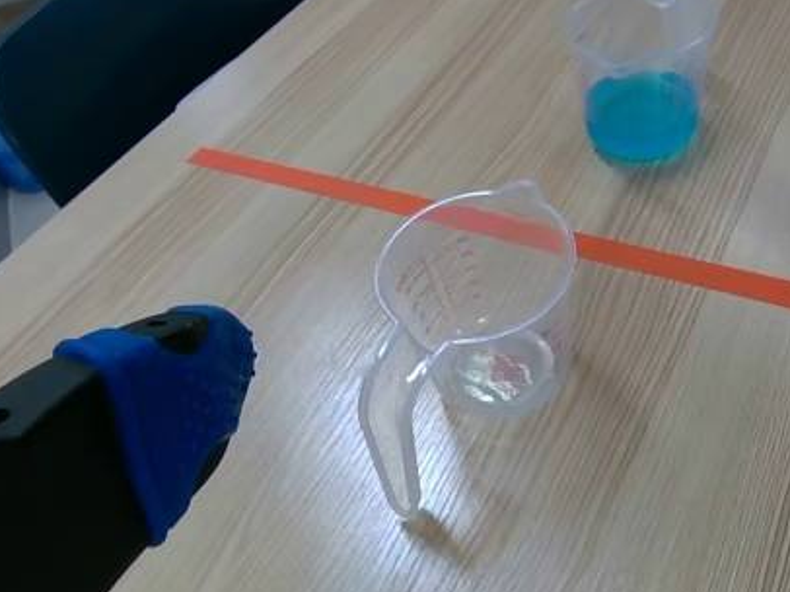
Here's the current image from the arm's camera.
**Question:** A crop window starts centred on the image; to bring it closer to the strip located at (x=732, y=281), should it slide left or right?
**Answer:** Right.

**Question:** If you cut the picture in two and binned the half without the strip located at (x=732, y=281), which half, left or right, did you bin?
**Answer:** Left.

